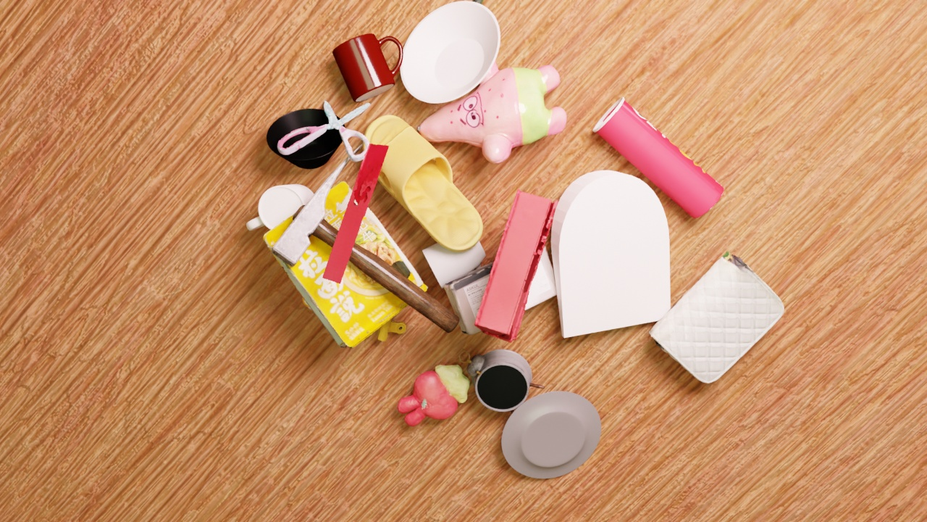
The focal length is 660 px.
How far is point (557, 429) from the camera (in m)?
1.140
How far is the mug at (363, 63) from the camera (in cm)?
105.4
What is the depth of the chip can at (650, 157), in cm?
107.2
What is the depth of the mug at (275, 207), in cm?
108.1
